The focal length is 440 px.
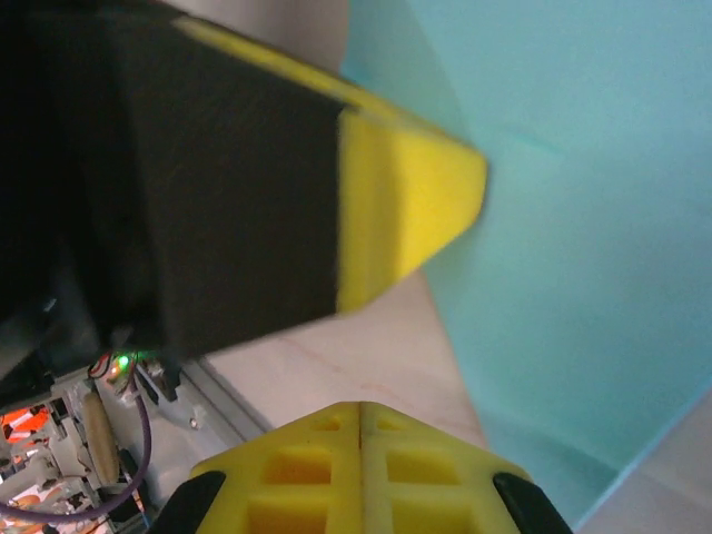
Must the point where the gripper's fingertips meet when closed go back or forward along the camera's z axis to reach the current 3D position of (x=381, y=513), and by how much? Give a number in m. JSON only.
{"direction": "back", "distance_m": 0.039}

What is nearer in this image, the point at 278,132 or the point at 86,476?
the point at 278,132

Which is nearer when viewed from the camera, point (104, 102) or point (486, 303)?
point (104, 102)

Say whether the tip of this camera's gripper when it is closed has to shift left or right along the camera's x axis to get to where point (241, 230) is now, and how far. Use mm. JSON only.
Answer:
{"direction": "left", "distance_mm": 19}

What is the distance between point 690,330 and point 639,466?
0.110 ft

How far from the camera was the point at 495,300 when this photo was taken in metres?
0.101

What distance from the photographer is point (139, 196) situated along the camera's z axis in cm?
6.6

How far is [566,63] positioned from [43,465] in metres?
1.452

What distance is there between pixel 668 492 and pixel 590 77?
8.1 cm

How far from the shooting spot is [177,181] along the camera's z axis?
2.54 inches

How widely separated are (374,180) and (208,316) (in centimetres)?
3.7

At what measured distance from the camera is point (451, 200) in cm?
8.5

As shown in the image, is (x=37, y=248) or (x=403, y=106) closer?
(x=37, y=248)

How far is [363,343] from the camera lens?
0.145m

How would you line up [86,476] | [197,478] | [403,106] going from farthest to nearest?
[86,476]
[403,106]
[197,478]

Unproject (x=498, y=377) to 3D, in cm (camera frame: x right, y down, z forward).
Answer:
(3.6, 2.7, 10.8)

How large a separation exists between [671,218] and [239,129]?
0.229 ft

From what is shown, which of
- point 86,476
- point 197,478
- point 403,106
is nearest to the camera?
point 197,478

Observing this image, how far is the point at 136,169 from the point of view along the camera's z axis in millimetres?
64

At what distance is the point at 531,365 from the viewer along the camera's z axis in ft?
0.328

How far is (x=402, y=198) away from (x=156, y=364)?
1.035 feet

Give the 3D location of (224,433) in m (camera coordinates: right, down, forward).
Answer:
(-0.087, 0.111, 0.291)

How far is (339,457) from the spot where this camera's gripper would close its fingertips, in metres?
0.026

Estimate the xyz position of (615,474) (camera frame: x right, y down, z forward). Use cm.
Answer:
(5.6, 4.5, 9.3)

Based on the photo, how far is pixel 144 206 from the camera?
0.218ft

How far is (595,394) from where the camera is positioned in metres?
0.091

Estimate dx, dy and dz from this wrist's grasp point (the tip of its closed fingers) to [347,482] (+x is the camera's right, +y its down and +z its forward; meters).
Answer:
(-0.002, -0.003, -0.033)
